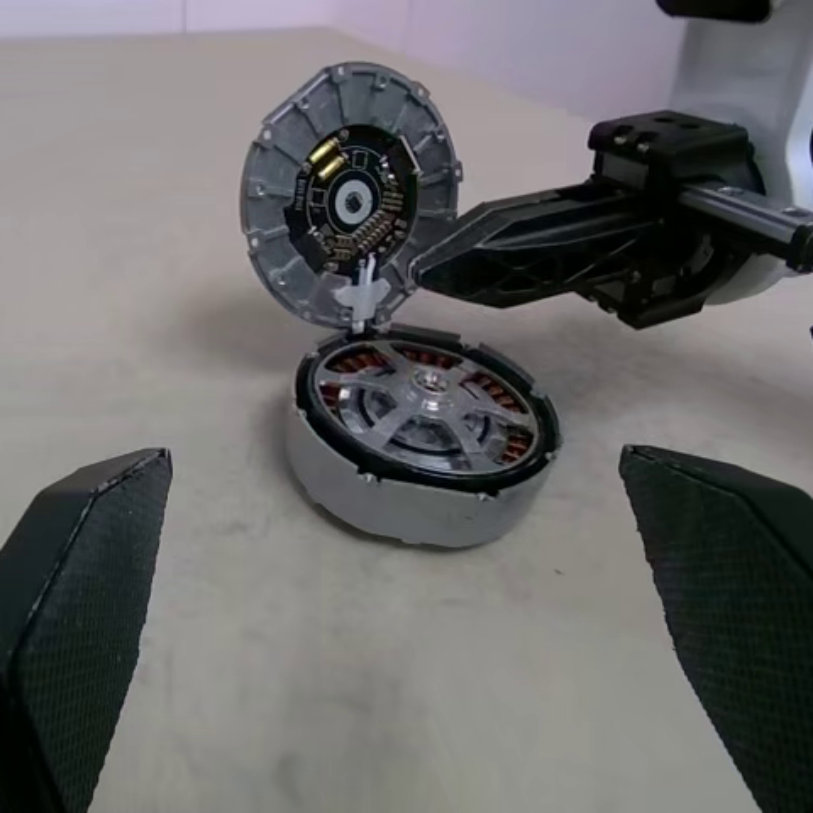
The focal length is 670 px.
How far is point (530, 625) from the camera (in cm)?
19.0
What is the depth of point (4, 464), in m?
0.207
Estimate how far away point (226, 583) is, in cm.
18.8
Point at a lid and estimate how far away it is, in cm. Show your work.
Pixel: (353, 170)
Edge pixels: (283, 305), (408, 80)
Span in the image = sqrt((408 - 283)**2 + (305 - 80)**2) = 257 px
True span ~ 7.9 cm
Distance = focal length * true span / span in the image = 670 * 7.9 / 257 = 20.6 cm
